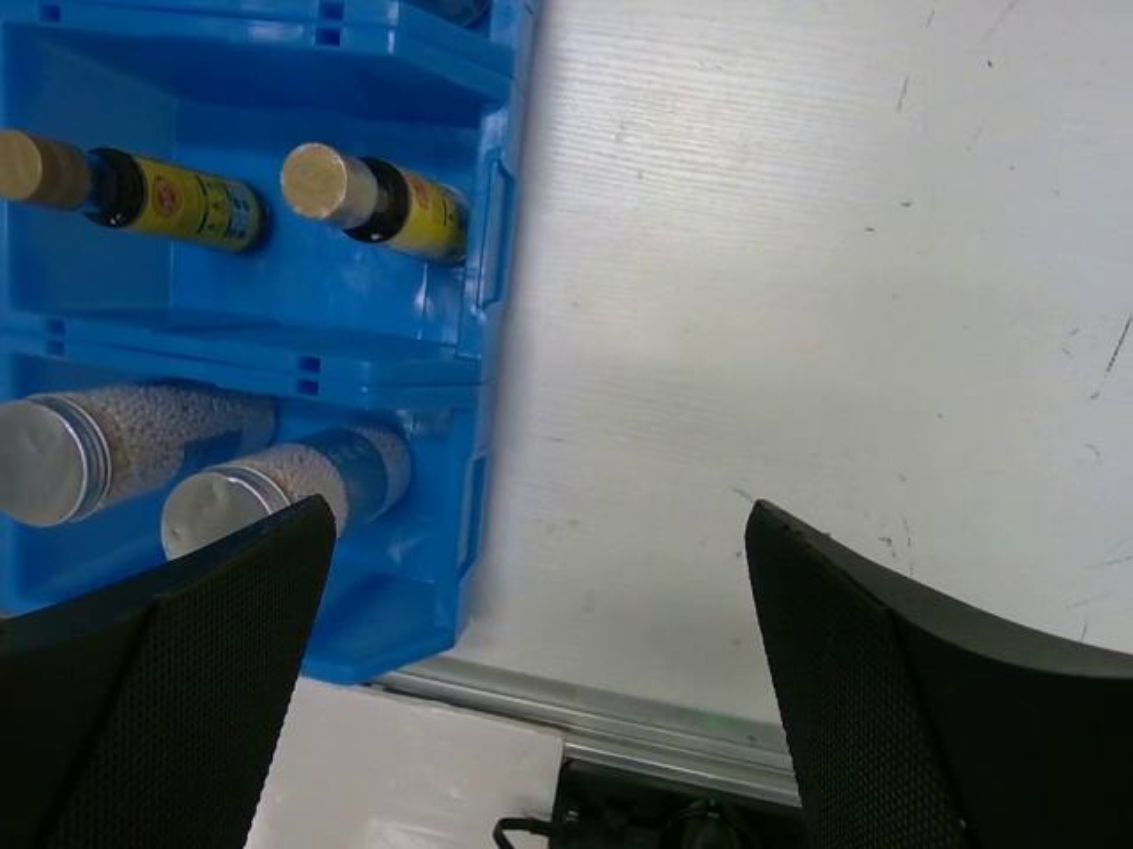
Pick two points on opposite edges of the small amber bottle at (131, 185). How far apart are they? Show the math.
Physical size ~ 3.3 cm
Edges: (123, 226), (137, 157)
Size in the image = sqrt((137 - 123)**2 + (226 - 157)**2) = 70 px
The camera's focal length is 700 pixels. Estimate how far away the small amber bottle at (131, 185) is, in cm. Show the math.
Depth = focal length * physical size / size in the image = 700 * 3.3 / 70 = 33.0 cm
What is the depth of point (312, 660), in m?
0.342
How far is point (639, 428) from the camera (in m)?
0.410
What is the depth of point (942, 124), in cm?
35.7
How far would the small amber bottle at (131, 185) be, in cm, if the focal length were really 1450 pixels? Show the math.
Depth = focal length * physical size / size in the image = 1450 * 3.3 / 70 = 68.4 cm
